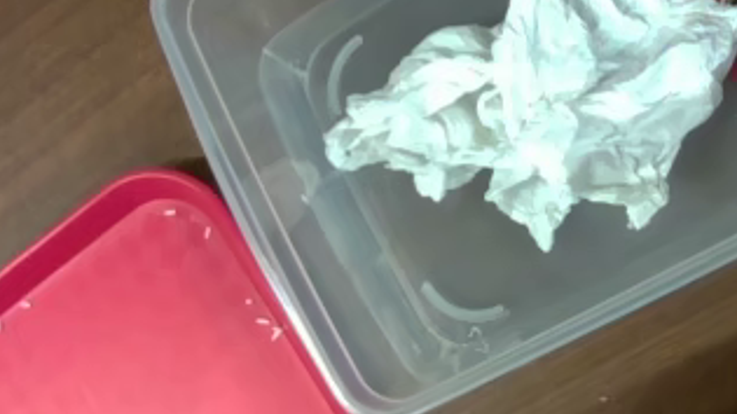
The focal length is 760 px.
The surface at (186, 375) appears at a camera distance of 387 millimeters.
The camera's distance to the surface at (263, 396) comes out to 374 millimeters.
Between the surface at (80, 69) and the surface at (436, 199), the one more in the foreground is the surface at (436, 199).
